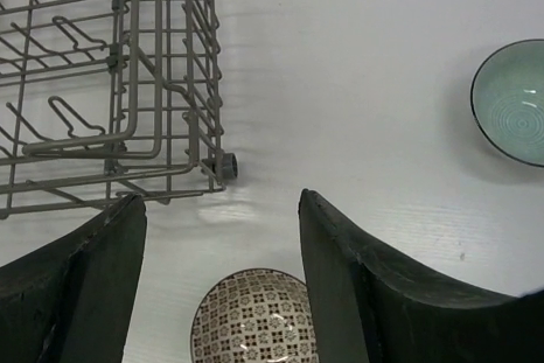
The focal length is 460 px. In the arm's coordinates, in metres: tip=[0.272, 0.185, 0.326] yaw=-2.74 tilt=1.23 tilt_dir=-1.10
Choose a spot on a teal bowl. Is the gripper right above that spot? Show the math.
Teal bowl: pixel (541, 103)
Where the gripper would land: (298, 273)
Error right in the image ≈ 0.226 m
Error up in the image ≈ 0.139 m
Image right, in the arm's axes = (cos(yaw), sin(yaw)) = (cos(-2.74), sin(-2.74)) = (-0.920, -0.391)
Image up, in the arm's axes = (-sin(yaw), cos(yaw)) = (0.391, -0.920)
Move = error right · image right + error up · image up = 0.226 · (-0.920, -0.391) + 0.139 · (0.391, -0.920) = (-0.154, -0.216) m
New position = tip + move = (0.272, 0.185) + (-0.154, -0.216) = (0.118, -0.031) m
Length of the move = √((-0.154)² + (-0.216)²) = 0.265 m
Lined up (within 0.02 m)? 0.265 ≥ 0.02, so no
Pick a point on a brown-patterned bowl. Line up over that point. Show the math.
Brown-patterned bowl: pixel (257, 344)
Where the gripper would land: (298, 273)
Error right in the image ≈ -0.038 m
Error up in the image ≈ -0.061 m
Image right, in the arm's axes = (cos(yaw), sin(yaw)) = (cos(-2.74), sin(-2.74)) = (-0.920, -0.391)
Image up, in the arm's axes = (-sin(yaw), cos(yaw)) = (0.391, -0.920)
Move = error right · image right + error up · image up = -0.038 · (-0.920, -0.391) + (-0.061) · (0.391, -0.920) = (0.011, 0.071) m
New position = tip + move = (0.272, 0.185) + (0.011, 0.071) = (0.283, 0.256) m
Length of the move = √(0.011² + 0.071²) = 0.072 m
Lined up already (within 0.02 m)? 0.072 ≥ 0.02, so no
